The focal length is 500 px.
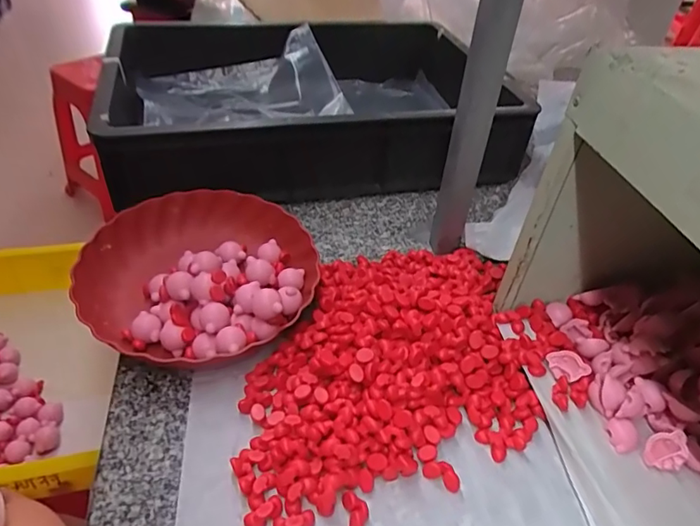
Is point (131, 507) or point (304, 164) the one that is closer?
point (131, 507)

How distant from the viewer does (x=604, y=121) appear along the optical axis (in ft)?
1.236

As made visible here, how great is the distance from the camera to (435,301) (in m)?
0.516

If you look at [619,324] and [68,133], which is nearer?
[619,324]

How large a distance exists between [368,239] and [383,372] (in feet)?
0.796

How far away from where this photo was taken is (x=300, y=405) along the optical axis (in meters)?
0.450

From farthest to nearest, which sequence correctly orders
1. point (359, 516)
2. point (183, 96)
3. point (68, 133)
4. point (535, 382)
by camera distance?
1. point (68, 133)
2. point (183, 96)
3. point (535, 382)
4. point (359, 516)

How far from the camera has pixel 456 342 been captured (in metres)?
0.489

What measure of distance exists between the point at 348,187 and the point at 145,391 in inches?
14.64

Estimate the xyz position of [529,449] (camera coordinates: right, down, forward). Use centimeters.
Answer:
(16.3, 16.9, 45.8)

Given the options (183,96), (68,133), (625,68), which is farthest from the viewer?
(68,133)

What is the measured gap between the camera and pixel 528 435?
18.03 inches

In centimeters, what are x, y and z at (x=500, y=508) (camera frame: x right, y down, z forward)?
(12.4, 20.1, 41.4)

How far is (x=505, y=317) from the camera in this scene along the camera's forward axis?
532 mm

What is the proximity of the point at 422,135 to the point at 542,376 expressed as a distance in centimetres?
34.7

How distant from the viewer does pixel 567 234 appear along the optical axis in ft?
1.590

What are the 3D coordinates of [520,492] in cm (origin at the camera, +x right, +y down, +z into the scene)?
(14.4, 19.3, 42.7)

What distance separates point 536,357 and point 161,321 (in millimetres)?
369

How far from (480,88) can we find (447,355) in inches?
10.41

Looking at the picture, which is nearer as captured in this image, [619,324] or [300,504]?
[300,504]

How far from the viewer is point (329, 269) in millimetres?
592

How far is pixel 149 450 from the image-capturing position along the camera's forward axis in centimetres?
43.1

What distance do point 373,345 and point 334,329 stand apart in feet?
0.168
